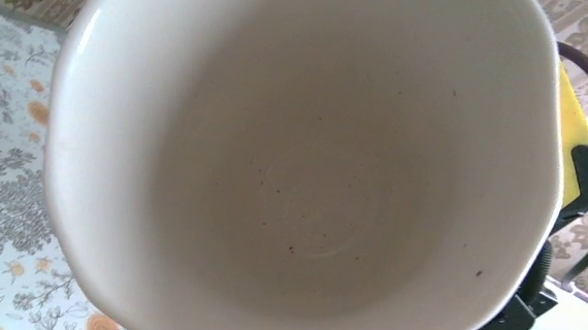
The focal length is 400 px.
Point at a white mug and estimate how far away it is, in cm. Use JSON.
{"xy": [303, 175], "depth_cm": 12.4}
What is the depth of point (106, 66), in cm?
7.3
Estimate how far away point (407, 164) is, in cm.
10.5
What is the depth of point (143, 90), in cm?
8.4
